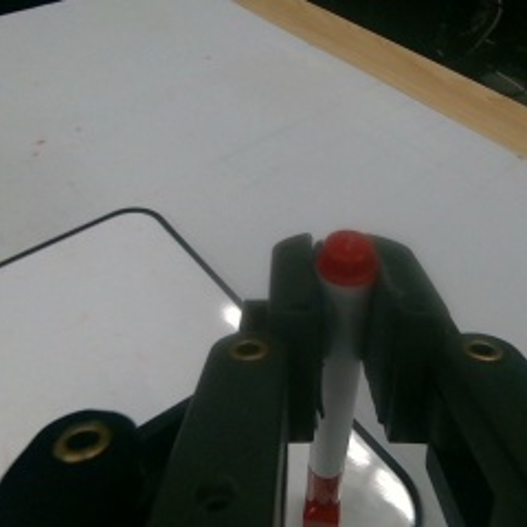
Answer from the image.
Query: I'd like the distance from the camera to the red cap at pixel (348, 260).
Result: I'd estimate 88 mm.
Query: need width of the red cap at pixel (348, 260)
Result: About 11 mm across.
